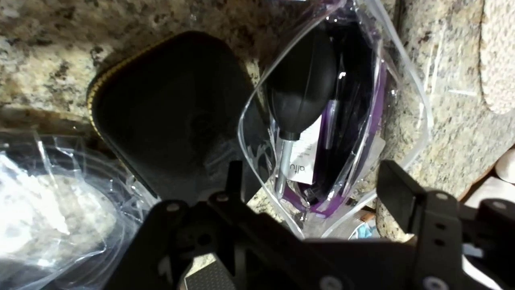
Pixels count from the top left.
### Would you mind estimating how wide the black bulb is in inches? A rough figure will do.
3 inches

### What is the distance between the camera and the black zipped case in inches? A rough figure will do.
7 inches

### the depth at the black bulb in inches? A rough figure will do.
9 inches

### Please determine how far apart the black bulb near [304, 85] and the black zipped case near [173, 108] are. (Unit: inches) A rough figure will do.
4 inches

